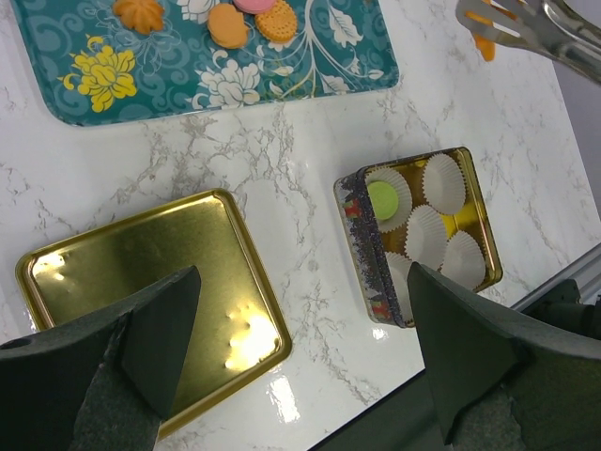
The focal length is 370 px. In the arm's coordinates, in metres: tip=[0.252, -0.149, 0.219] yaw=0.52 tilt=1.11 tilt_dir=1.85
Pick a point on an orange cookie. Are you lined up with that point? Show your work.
Orange cookie: pixel (228, 30)
Spot straight below the gripper: (204, 285)
Offset right in the picture ~ 0.005 m
Offset up in the picture ~ 0.242 m
Picture right, in the arm's axes = (cos(yaw), sin(yaw)) = (cos(0.52), sin(0.52)) = (0.868, 0.497)
Picture up, in the arm's axes = (-sin(yaw), cos(yaw)) = (-0.497, 0.868)
Move = offset right * picture right + offset up * picture up = 0.005 * (0.868, 0.497) + 0.242 * (-0.497, 0.868) = (-0.116, 0.213) m
New position = tip + move = (0.252, -0.149) + (-0.116, 0.213) = (0.136, 0.064) m
Distance to move = sqrt((-0.116)**2 + 0.213**2) = 0.243 m
Lined up (within 0.02 m)? 0.243 >= 0.02, so no
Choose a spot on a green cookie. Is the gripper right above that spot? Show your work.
Green cookie: pixel (382, 194)
Spot straight below the gripper: (204, 285)
Offset right in the picture ~ 0.190 m
Offset up in the picture ~ 0.102 m
Picture right, in the arm's axes = (cos(yaw), sin(yaw)) = (cos(0.52), sin(0.52)) = (0.868, 0.497)
Picture up, in the arm's axes = (-sin(yaw), cos(yaw)) = (-0.497, 0.868)
Move = offset right * picture right + offset up * picture up = 0.190 * (0.868, 0.497) + 0.102 * (-0.497, 0.868) = (0.114, 0.183) m
New position = tip + move = (0.252, -0.149) + (0.114, 0.183) = (0.366, 0.034) m
Distance to move = sqrt(0.114**2 + 0.183**2) = 0.216 m
Lined up (within 0.02 m)? 0.216 >= 0.02, so no
